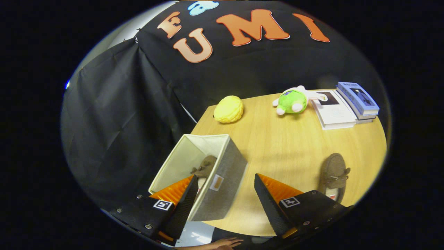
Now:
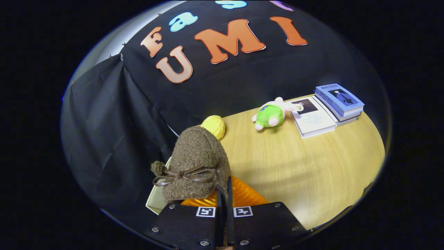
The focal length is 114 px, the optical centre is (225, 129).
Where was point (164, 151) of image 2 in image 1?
[175, 131]
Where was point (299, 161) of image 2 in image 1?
[318, 151]
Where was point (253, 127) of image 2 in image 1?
[273, 112]
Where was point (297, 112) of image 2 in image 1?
[320, 102]
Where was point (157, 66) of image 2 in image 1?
[175, 46]
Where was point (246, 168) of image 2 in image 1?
[264, 153]
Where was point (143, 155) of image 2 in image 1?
[153, 134]
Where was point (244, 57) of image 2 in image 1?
[267, 43]
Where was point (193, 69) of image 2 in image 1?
[212, 49]
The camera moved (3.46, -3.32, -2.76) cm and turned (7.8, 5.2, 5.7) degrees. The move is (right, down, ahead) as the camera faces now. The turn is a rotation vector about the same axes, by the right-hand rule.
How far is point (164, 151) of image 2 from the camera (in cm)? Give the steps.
Same point in image 1: (175, 131)
Lens distortion: too large to triangulate
Depth ~ 93.5 cm
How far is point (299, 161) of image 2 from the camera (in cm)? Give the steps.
Same point in image 1: (318, 151)
Lens distortion: too large to triangulate
Depth ~ 31.0 cm
